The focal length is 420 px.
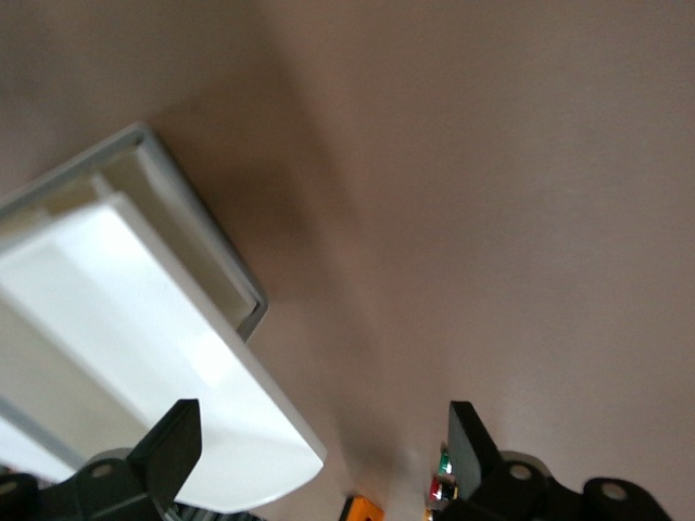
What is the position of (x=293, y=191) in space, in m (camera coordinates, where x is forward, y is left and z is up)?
(0.455, 0.062, 0.080)

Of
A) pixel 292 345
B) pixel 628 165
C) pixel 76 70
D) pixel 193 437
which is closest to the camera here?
pixel 193 437

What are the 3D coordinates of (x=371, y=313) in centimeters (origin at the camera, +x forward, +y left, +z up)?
(53.0, -2.6, -6.0)

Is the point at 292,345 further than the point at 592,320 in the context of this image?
Yes

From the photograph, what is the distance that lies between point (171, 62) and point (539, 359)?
1.640 feet

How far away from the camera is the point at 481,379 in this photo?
0.53 meters

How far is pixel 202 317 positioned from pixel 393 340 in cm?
33.0

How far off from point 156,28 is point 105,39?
72 millimetres

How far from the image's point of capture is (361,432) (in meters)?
0.74

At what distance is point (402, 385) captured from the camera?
0.60 m

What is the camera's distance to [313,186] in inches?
17.36

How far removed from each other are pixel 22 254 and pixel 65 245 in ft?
0.09

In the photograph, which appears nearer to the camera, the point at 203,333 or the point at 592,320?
the point at 203,333

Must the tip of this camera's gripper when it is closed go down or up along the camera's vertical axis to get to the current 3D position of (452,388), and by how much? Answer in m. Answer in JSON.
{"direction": "down", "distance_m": 0.103}

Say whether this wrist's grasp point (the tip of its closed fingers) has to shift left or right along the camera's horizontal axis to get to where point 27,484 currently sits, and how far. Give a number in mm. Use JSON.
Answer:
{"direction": "left", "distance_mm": 66}

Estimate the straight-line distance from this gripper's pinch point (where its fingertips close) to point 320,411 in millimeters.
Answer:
617

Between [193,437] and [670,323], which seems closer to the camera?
[193,437]

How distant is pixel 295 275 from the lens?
0.54 metres

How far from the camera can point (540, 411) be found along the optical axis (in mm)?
529

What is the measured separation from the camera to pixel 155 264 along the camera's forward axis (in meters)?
0.24

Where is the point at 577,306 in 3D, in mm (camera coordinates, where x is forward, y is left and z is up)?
(411, -222, -41)

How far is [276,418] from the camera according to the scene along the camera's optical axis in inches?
12.56

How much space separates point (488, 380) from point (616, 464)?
20.1 centimetres

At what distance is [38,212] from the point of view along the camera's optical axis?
37.5cm

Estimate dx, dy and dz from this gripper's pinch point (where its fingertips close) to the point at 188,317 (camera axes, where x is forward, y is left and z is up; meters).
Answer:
(0.102, 0.093, 0.029)

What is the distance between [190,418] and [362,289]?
14.72 inches

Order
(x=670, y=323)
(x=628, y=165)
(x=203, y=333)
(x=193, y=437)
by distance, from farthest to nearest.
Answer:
(x=670, y=323) → (x=628, y=165) → (x=203, y=333) → (x=193, y=437)
